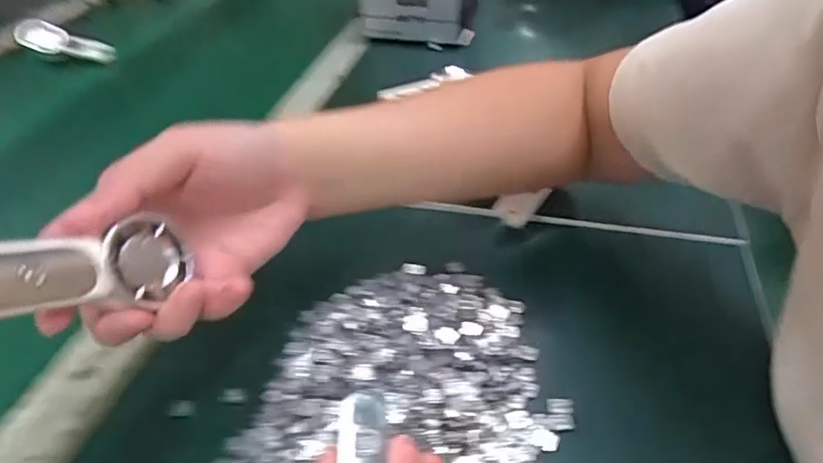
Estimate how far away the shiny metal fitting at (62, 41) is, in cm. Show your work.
Edge pixels: (14, 26), (112, 62)
True size ≈ 13.1 cm
Size in pixels = √((112 − 14)² + (62 − 26)²) = 104 px
Focal length ≈ 540 px
Depth = focal length × true size ÷ size in pixels = 540 × 13.1 ÷ 104 = 68.0 cm
